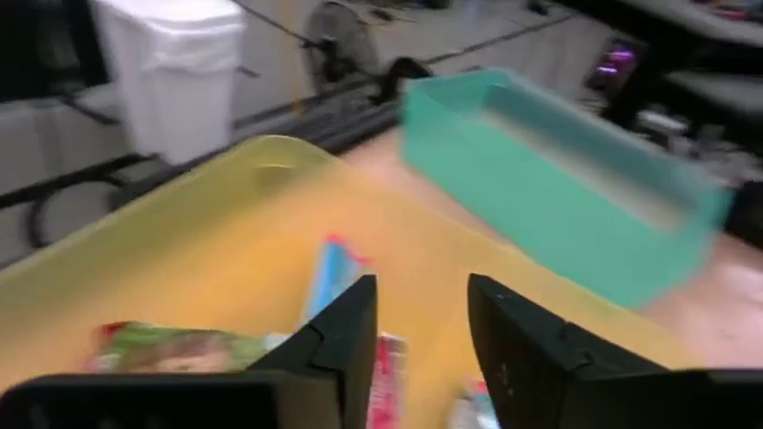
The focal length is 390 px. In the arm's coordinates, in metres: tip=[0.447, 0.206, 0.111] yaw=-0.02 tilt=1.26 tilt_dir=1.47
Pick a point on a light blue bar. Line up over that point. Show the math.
Light blue bar: at (328, 273)
Where the gripper would land: below the image
Offset right in the image ≈ -0.021 m
Offset up in the image ≈ 0.069 m
Image right, in the arm's axes = (cos(yaw), sin(yaw)) = (cos(-0.02), sin(-0.02)) = (1.000, -0.020)
Image up, in the arm's axes = (-sin(yaw), cos(yaw)) = (0.020, 1.000)
Move = offset right × image right + offset up × image up = -0.021 × (1.000, -0.020) + 0.069 × (0.020, 1.000) = (-0.020, 0.069) m
New position = tip + move = (0.447, 0.206) + (-0.020, 0.069) = (0.427, 0.275) m
Distance to move = √((-0.020)² + 0.069²) = 0.072 m
Lined up to begin with (within 0.02 m)? 0.072 ≥ 0.02, so no
